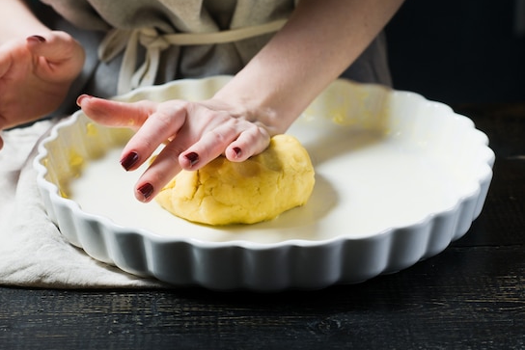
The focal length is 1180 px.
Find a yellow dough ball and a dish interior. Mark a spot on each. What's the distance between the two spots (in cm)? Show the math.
Yellow dough ball: pixel (242, 186), depth ≈ 70.6 cm
Dish interior: pixel (344, 149), depth ≈ 81.8 cm
Gap across the image ≈ 7.5 cm
Depth gap = 81.8 − 70.6 = 11.2 cm
Distance = √(gap across the image² + depth gap²) = √(7.5² + 11.2²) = 13.5 cm
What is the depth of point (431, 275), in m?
0.683
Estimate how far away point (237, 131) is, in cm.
71.1
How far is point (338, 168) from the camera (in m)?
0.789
